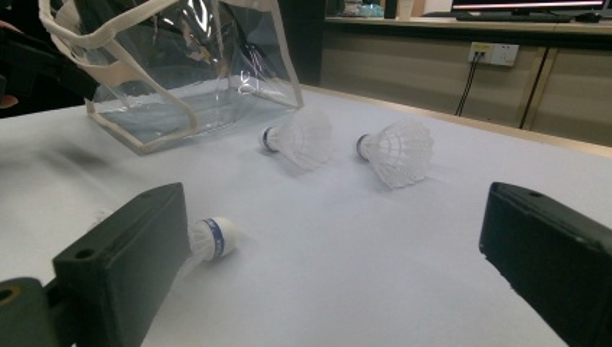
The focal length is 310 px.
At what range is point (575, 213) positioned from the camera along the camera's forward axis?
7.3cm

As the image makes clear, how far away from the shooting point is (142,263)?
0.207 ft

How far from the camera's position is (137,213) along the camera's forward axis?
0.225 ft

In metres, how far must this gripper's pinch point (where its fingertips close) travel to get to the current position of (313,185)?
0.175

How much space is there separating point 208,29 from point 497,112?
1407 mm

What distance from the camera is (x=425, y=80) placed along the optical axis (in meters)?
1.537

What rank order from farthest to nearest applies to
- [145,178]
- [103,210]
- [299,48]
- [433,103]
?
[433,103]
[299,48]
[145,178]
[103,210]

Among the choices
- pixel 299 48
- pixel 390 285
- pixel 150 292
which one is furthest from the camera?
pixel 299 48

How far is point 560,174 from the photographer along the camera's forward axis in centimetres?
30.2

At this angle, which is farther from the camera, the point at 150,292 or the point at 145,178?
the point at 145,178

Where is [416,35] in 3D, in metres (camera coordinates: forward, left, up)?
(1.485, -0.531, 0.660)

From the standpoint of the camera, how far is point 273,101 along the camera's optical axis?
507mm

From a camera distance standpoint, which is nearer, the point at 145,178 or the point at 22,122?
the point at 145,178

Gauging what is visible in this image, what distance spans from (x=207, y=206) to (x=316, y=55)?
125.9 centimetres

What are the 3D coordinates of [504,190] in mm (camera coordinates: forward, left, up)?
(86, -55, -4)

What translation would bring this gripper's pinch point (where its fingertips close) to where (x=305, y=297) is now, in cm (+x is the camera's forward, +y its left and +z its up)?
(6.8, 0.9, -6.3)

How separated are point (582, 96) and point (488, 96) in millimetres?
318

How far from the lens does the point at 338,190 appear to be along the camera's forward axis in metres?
0.281

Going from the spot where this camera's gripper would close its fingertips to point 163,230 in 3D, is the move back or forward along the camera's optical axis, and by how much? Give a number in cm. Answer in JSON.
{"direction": "back", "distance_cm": 3.9}

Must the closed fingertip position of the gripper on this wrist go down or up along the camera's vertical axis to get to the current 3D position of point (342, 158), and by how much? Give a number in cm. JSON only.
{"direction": "up", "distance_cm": 2.5}

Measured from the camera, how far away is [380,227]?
234 mm

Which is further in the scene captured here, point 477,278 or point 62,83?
point 62,83

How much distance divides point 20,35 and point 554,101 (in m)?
1.594

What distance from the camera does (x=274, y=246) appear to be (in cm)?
21.8

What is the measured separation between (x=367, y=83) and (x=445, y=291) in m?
1.685

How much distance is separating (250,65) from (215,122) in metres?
0.102

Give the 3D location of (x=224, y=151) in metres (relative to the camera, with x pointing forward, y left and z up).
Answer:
(0.354, 0.091, 0.026)
